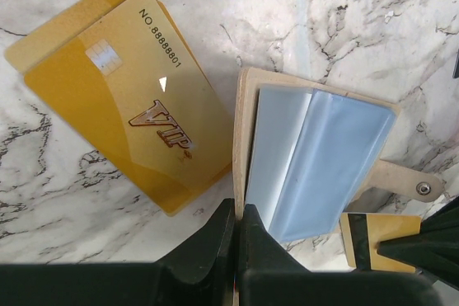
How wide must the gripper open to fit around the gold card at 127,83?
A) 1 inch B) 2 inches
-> B
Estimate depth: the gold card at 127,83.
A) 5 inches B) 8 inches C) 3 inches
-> A
